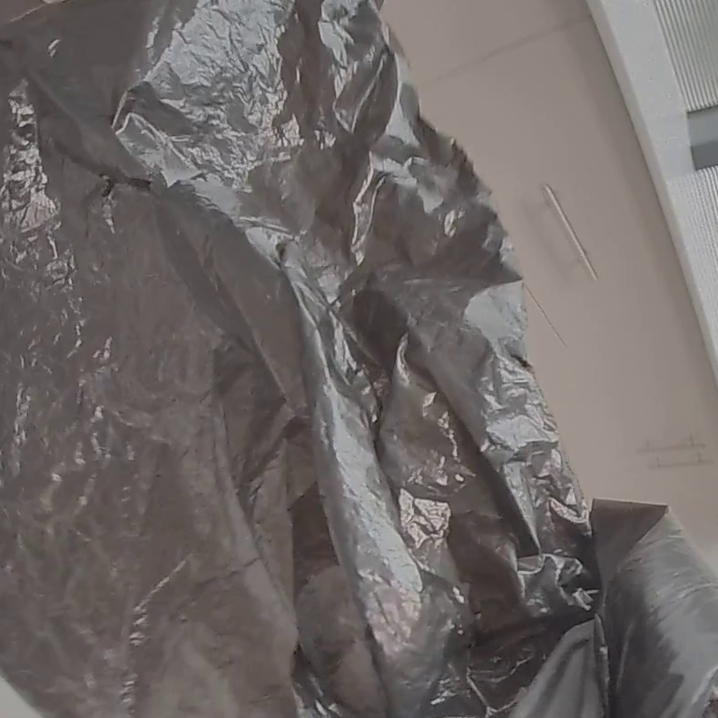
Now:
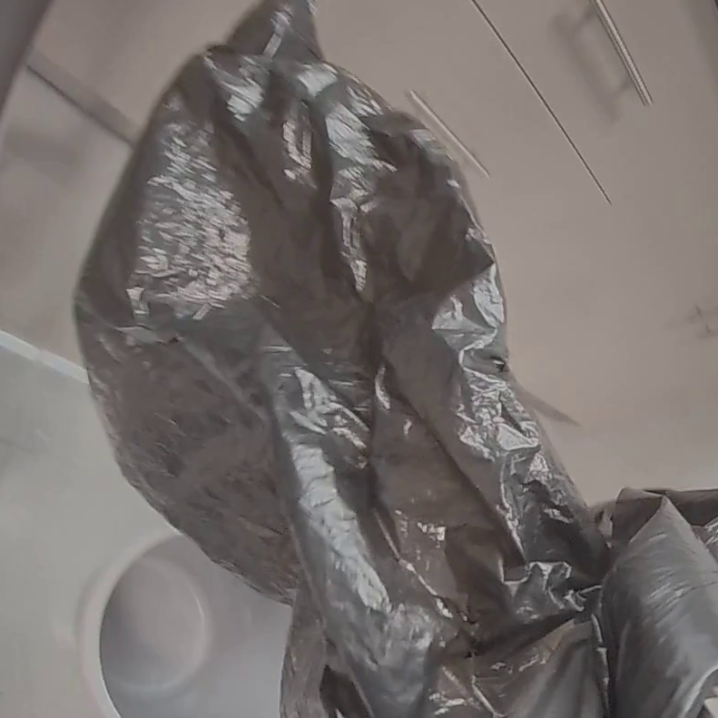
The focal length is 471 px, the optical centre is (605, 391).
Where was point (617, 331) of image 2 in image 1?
[575, 449]
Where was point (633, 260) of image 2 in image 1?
[586, 395]
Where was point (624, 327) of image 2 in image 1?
[581, 446]
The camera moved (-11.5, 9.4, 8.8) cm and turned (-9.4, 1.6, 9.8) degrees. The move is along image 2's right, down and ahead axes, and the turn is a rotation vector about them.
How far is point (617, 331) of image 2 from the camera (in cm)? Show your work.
In image 1: (575, 449)
Lens distortion: small
Without the rotation = (575, 449) rotated by (9.4, -1.6, -9.8) degrees = (566, 377)
Shift in x = 566 - 617 = -51 px
Pixels from centre = 566 - 605 = -39 px
Depth = (focal length · move right - pixels from centre · move ahead) / shift = (471 · (-11.5) - (-39) · 8.8) / (-51) = (-5416.5 - (-343.2)) / (-51) = -5073.3 / (-51) = 99.5 cm
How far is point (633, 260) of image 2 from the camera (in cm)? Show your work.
In image 1: (586, 395)
Lens distortion: small
Without the rotation = (586, 395) rotated by (9.4, -1.6, -9.8) degrees = (567, 322)
Shift in x = 567 - 633 = -66 px
Pixels from centre = 567 - 605 = -38 px
Depth = (focal length · move right - pixels from centre · move ahead) / shift = (471 · (-11.5) - (-38) · 8.8) / (-66) = (-5416.5 - (-334.4)) / (-66) = -5082.1 / (-66) = 77.0 cm
